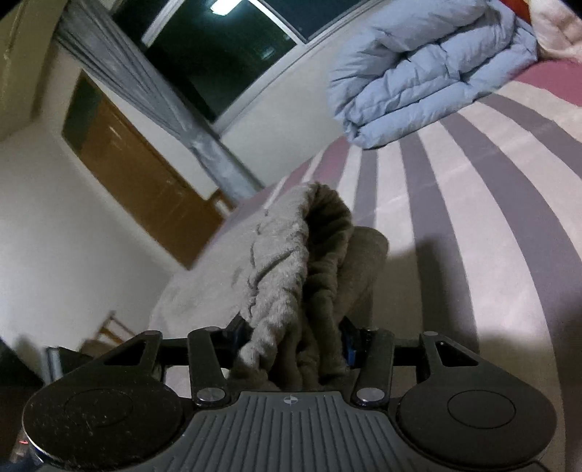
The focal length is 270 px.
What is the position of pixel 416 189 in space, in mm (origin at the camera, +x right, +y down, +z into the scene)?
(167, -83, 331)

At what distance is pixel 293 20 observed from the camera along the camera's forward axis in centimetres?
107.2

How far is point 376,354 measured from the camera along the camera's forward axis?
0.076 meters

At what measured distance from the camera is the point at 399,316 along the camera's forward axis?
218 mm

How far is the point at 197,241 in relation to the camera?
220.4 centimetres

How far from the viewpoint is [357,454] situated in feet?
0.127

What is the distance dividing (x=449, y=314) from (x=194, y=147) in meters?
1.700

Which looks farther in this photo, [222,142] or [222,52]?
[222,142]

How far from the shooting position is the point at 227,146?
1.620m

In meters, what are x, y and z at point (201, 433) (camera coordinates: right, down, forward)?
(-0.018, 0.037, 0.043)

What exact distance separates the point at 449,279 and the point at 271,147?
152.6 cm

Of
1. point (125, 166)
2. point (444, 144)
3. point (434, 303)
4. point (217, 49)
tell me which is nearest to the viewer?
point (434, 303)

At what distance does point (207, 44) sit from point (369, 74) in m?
1.379

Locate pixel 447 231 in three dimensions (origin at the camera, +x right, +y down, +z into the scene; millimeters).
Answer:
(156, -20, 240)

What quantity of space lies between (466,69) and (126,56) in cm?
184.3

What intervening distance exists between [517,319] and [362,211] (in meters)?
0.297

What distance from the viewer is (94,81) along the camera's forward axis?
4.521 feet

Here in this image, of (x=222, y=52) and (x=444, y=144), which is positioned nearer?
(x=444, y=144)

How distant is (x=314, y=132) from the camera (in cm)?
142.6

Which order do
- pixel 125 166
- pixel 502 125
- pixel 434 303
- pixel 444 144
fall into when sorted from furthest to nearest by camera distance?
1. pixel 125 166
2. pixel 444 144
3. pixel 502 125
4. pixel 434 303

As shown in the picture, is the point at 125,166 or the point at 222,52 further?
the point at 125,166

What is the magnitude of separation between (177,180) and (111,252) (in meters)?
0.965

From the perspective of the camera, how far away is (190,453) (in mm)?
37
